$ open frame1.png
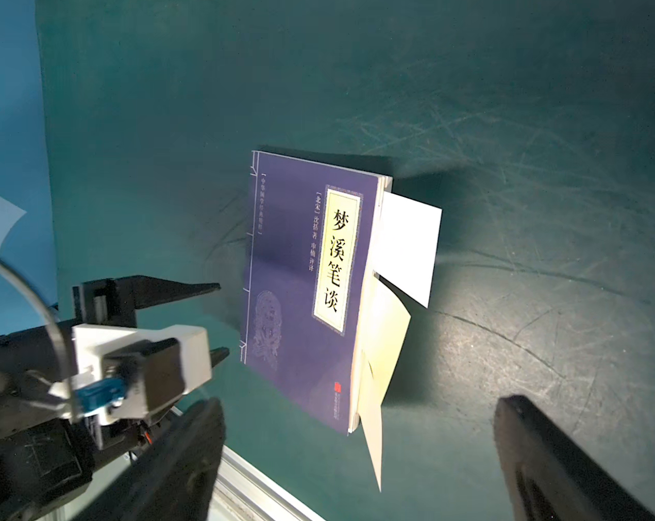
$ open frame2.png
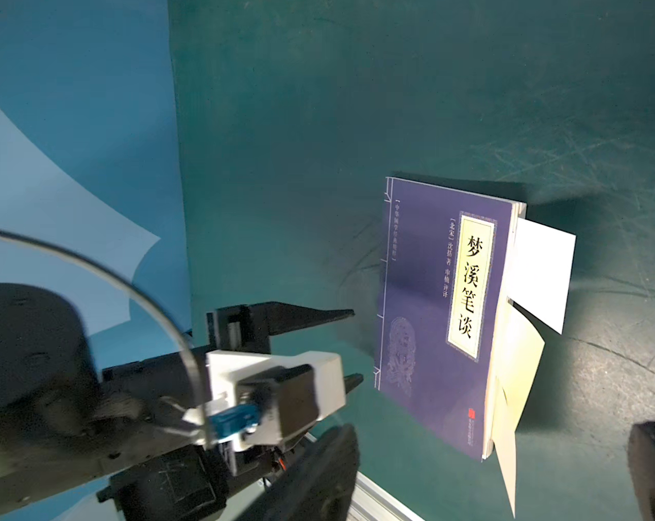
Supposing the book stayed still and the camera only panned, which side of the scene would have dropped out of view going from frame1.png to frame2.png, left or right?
right
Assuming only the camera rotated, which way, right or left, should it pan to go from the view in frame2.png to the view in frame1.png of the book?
right
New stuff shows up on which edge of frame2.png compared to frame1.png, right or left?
left
